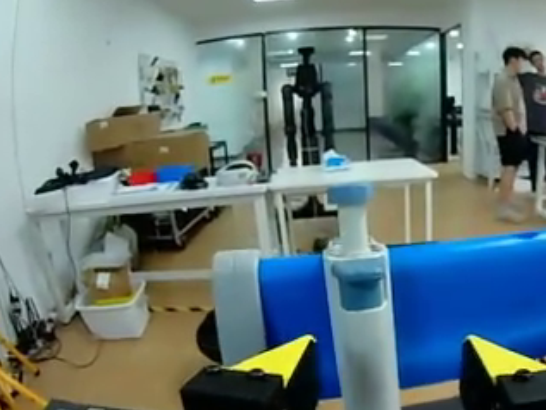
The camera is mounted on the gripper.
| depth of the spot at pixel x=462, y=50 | 4143 mm |
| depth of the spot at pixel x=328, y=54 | 5366 mm |
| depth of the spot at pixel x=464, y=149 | 4445 mm |
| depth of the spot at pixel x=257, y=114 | 5788 mm |
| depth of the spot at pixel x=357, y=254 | 131 mm |
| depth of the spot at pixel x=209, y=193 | 1687 mm |
